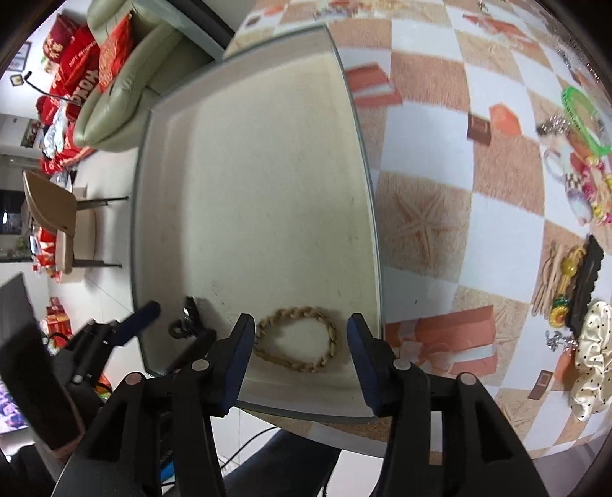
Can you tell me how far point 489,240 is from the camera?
0.384 feet

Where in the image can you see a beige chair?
(57, 218)

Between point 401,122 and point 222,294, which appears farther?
point 222,294

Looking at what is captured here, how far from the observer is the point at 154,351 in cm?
19.0

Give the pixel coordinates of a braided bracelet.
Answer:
(297, 338)

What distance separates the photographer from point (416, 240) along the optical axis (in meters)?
0.136

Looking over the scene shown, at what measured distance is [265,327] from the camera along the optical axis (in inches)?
6.49

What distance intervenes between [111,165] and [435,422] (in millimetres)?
2258

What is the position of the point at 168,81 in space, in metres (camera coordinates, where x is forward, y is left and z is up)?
(0.600, 0.509, 0.692)

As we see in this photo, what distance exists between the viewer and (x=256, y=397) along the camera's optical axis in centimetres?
15.0

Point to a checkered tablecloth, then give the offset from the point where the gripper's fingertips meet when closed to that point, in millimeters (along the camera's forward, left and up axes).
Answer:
(428, 191), offset (3, -82, 82)

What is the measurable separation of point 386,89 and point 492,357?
0.213 metres

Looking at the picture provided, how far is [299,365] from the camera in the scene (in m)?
0.156

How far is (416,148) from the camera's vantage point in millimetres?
134

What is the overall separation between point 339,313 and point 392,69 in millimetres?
199

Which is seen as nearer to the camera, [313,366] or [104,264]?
[313,366]

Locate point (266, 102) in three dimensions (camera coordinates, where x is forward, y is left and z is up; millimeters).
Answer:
(170, 30, 138)

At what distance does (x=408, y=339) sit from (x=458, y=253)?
2.56 inches

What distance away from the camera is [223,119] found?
0.610ft

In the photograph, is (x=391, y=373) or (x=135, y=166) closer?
(x=391, y=373)
